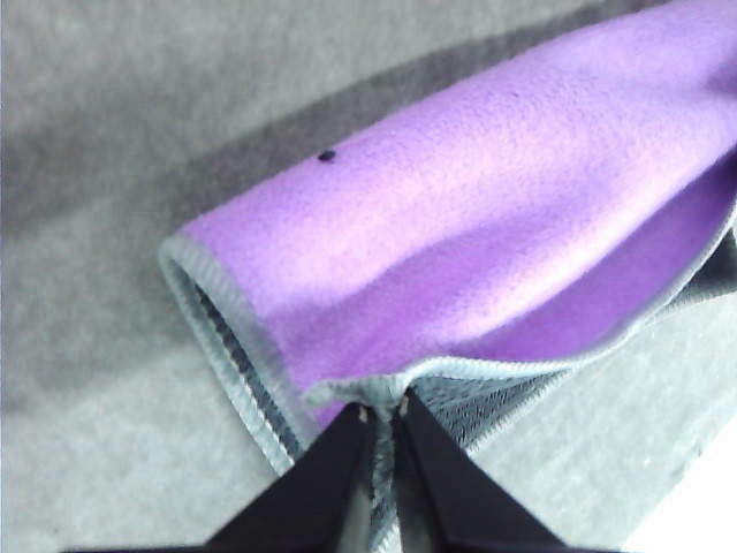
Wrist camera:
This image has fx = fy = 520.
foreground pick, pixel (431, 393) vs pixel (424, 504): pixel (424, 504)
camera proximity pixel (218, 143) vs pixel (628, 275): pixel (218, 143)
measured depth of pixel (62, 213) (m): 0.115
d(pixel (628, 275), pixel (715, 317)) (m): 0.169
range to pixel (531, 482) (m): 0.251
lens-to-pixel (715, 317) distance (m): 0.320
